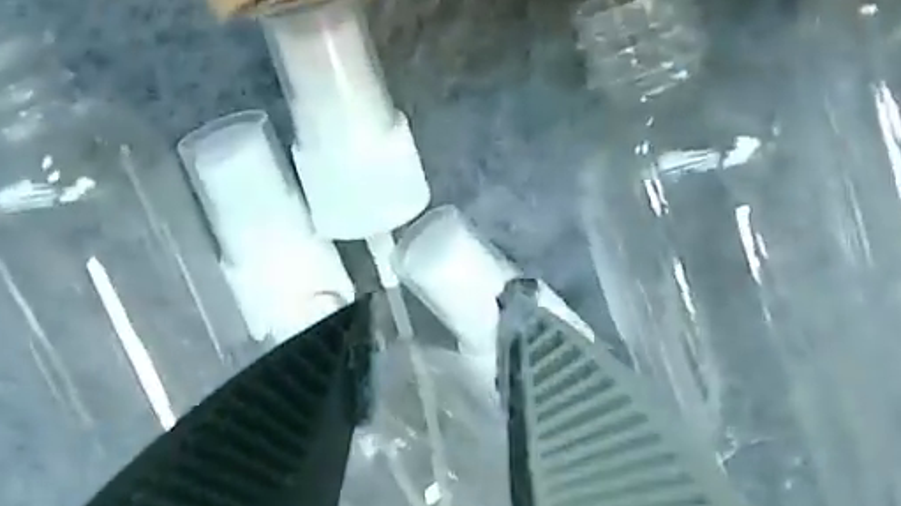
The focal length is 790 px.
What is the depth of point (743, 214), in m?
0.157
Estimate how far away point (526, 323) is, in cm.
12.2
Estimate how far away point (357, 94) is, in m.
0.139
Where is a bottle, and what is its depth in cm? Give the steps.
Location: (707, 247)
Endpoints: (610, 307), (829, 247)
Apparent size = √((829 - 610)² + (307 - 247)²) = 227 px
True size ≈ 4.4 cm
Depth = focal length × true size / apparent size = 790 × 4.4 / 227 = 15.3 cm
